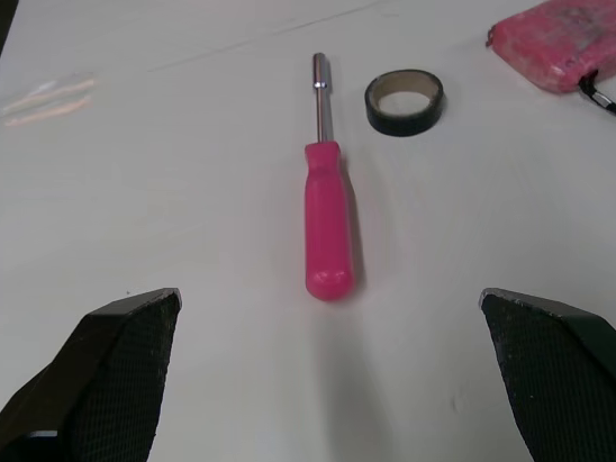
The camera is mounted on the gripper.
With the photo rotated by one half turn, is the metal shaft to the right or left of the black tape roll? -> Right.
Is it true that the black tape roll is anywhere but the right half of the image? -> No.
